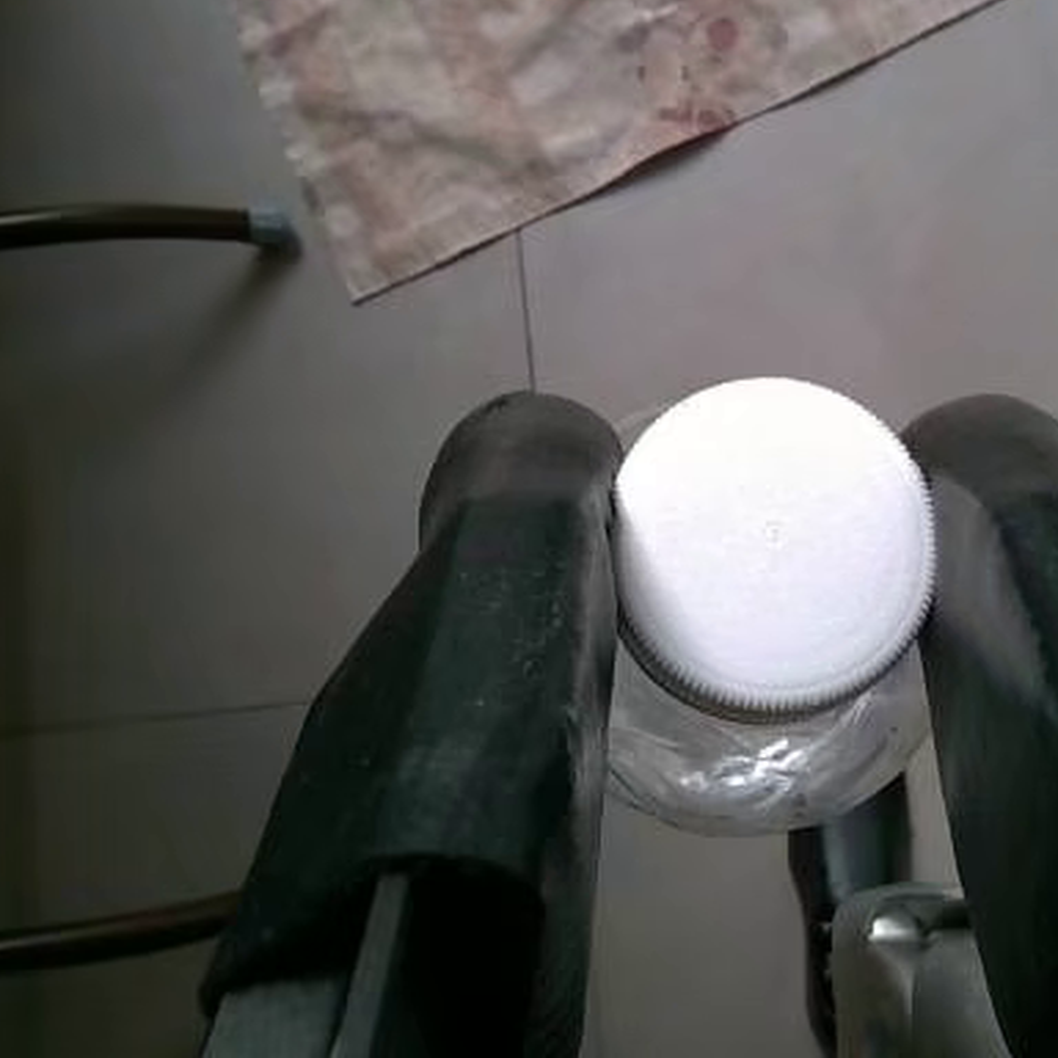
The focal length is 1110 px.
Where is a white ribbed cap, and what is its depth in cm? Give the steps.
Position in the image: (772, 508)
Opposite edges: (774, 378), (774, 712)
Span in pixels = 712 - 378 = 334 px
True span ≈ 2.8 cm
Distance from the camera = focal length * true span / span in pixels = 1110 * 2.8 / 334 = 9.3 cm
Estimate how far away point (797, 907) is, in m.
0.656
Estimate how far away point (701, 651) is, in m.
0.084
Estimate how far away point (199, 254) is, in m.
0.734
